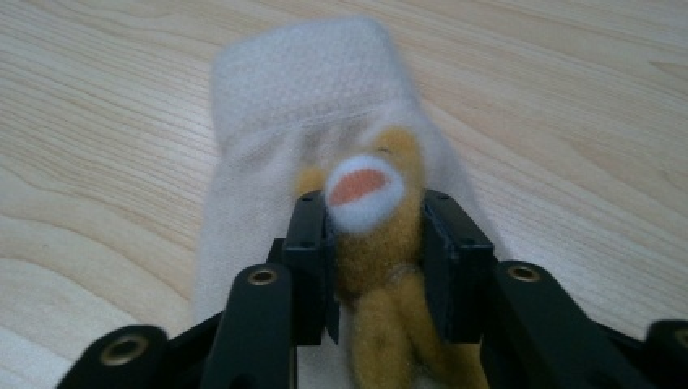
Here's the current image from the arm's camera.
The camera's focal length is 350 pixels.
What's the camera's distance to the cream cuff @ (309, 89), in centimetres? About 13.4 centimetres from the camera.
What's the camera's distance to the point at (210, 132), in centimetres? About 14.2 centimetres from the camera.
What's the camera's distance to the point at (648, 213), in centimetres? About 12.3 centimetres from the camera.
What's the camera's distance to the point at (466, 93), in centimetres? About 14.9 centimetres from the camera.
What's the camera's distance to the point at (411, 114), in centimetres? About 12.5 centimetres from the camera.
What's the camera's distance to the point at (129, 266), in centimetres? About 11.8 centimetres from the camera.
